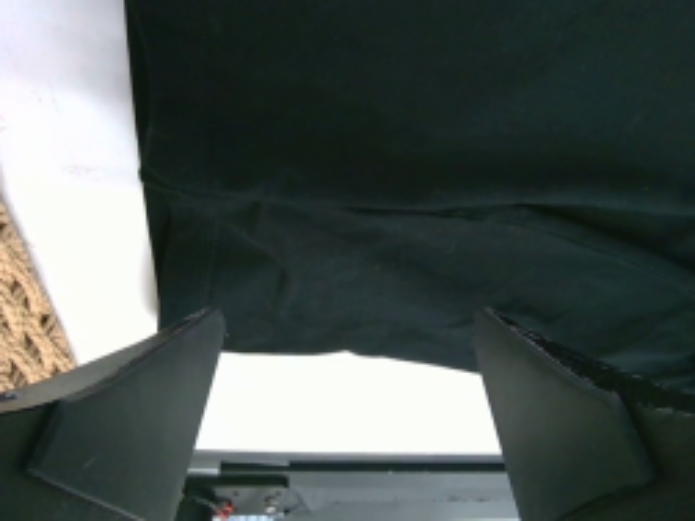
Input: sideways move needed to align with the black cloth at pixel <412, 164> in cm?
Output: 2.9 centimeters to the right
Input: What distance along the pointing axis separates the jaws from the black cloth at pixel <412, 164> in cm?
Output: 7.5 centimeters
